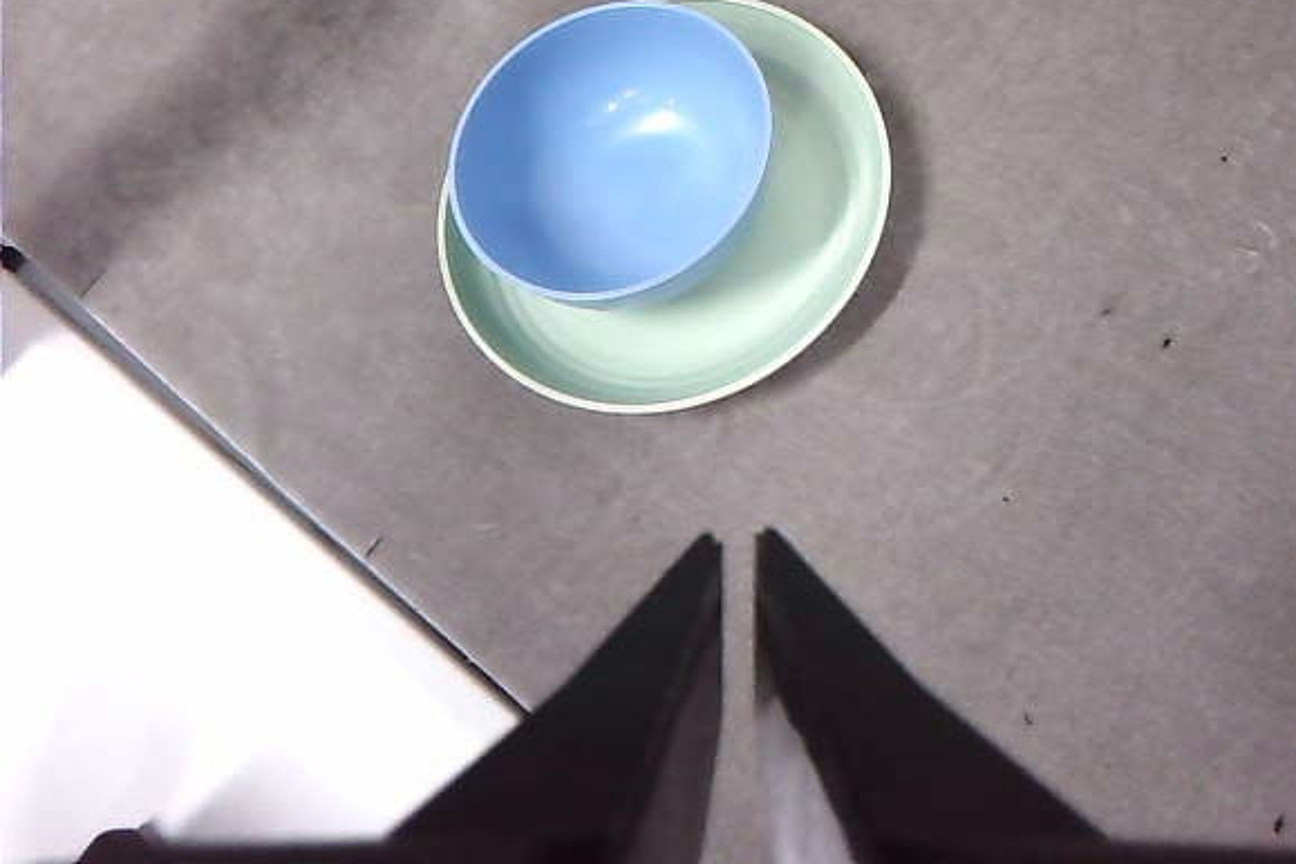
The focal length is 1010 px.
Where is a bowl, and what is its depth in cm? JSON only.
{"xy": [614, 146], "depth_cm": 46.0}
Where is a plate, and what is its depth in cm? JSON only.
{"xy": [786, 271], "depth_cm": 42.5}
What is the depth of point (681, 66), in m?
0.443
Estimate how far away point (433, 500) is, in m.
0.433
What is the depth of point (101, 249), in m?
0.523
